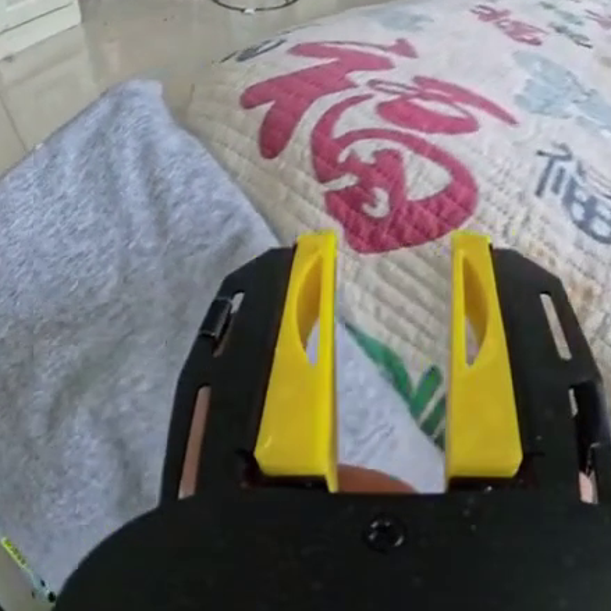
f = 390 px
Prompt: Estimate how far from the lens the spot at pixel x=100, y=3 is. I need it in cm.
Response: Around 171.8 centimeters

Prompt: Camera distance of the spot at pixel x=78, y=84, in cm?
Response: Around 134.7 centimeters

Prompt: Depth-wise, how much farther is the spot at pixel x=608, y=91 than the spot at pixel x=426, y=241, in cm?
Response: Around 11.7 centimeters

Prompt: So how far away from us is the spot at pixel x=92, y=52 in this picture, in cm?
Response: Around 146.6 centimeters

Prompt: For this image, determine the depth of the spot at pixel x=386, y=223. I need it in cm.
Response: Around 27.3 centimeters

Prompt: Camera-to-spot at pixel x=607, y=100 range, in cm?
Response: Around 36.2 centimeters

